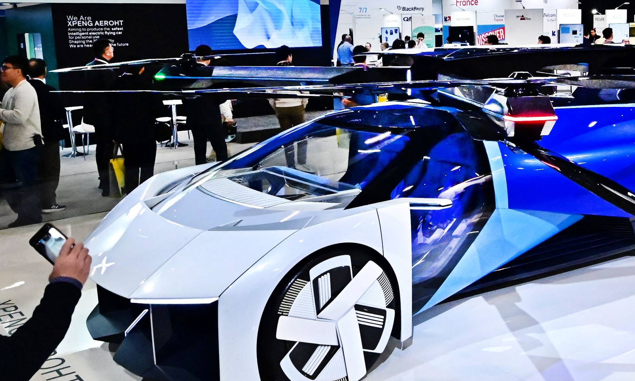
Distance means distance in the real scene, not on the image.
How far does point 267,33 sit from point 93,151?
25.4 feet

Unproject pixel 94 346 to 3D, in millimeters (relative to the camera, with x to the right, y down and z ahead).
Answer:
(-1092, 764, 3877)

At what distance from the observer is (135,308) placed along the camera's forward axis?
332cm

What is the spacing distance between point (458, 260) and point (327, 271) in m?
0.94

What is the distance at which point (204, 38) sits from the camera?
44.9ft

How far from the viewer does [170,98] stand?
8115 mm

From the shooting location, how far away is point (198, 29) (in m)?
13.6

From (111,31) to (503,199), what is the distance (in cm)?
951

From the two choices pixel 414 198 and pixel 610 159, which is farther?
pixel 610 159

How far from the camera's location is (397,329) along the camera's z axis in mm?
3599

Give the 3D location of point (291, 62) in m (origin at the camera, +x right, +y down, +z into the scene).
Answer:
(-0.46, -2.22, 14.26)

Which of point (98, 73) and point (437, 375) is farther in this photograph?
point (98, 73)

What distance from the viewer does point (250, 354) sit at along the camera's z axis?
122 inches

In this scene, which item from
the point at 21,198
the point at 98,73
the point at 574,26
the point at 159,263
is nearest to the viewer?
the point at 159,263

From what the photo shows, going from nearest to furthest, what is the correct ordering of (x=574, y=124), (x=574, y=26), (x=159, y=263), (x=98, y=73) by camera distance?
(x=159, y=263) → (x=574, y=124) → (x=98, y=73) → (x=574, y=26)

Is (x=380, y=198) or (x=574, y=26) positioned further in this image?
(x=574, y=26)

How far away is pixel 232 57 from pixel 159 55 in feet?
19.7

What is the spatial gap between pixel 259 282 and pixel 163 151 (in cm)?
449

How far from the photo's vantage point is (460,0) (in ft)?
73.1

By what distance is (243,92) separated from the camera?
3.62m

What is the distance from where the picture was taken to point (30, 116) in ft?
20.6

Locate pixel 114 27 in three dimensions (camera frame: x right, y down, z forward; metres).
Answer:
(-3.11, -2.49, 12.36)

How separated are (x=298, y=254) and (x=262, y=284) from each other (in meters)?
0.20
